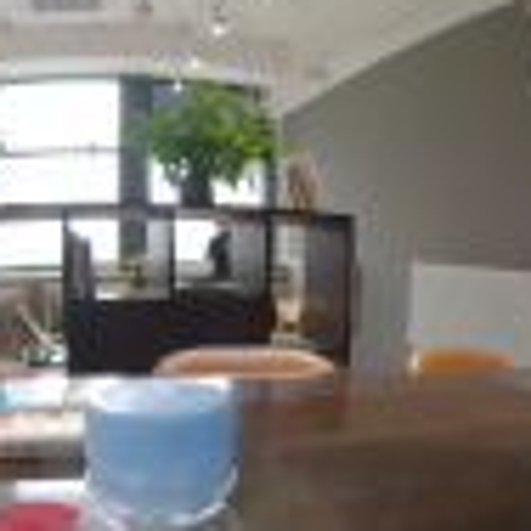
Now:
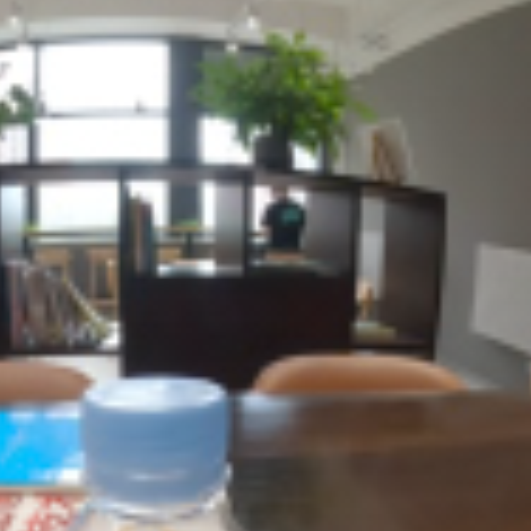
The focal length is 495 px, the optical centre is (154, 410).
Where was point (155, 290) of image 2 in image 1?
[93, 313]
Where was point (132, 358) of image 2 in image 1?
[75, 371]
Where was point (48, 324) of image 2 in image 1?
[4, 346]
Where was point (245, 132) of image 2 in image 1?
[172, 173]
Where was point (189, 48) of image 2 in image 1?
[138, 86]
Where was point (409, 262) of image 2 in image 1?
[324, 280]
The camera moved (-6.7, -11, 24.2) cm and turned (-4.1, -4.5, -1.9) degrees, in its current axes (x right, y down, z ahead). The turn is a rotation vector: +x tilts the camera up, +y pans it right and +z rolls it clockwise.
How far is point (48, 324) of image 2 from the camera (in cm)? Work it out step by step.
Match in image 1: (4, 346)
Lens distortion: too large to triangulate
Depth ≈ 150.9 cm
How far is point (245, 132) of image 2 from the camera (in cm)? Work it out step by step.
Match in image 1: (172, 173)
Lens distortion: too large to triangulate
Depth ≈ 149.0 cm
